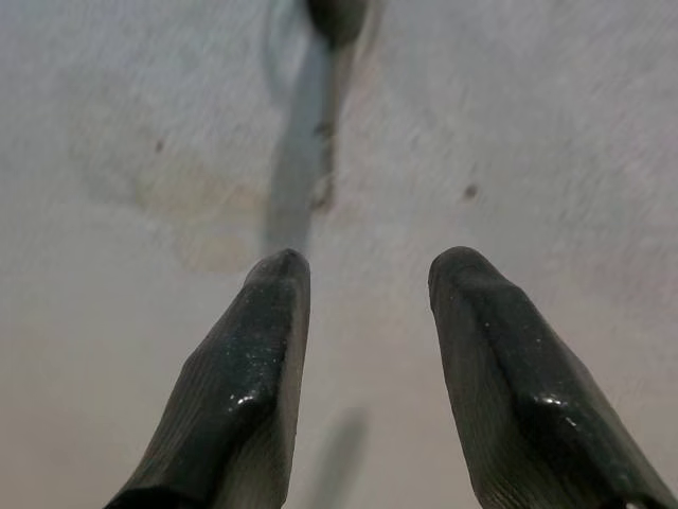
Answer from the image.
point [614, 427] z distance from camera (centimeters) = 6
distance between point [159, 30] and point [432, 134] (centimeters) = 11
distance from camera to point [150, 62] (centimeters) = 16
excess range of point [159, 30] relative to point [503, 138] (centimeters) = 2
more remote of point [70, 266] and point [77, 173] = point [70, 266]
point-to-point distance point [503, 138]–point [150, 62] (centimeters) = 13
point [432, 134] observed depth (centimeters) = 14
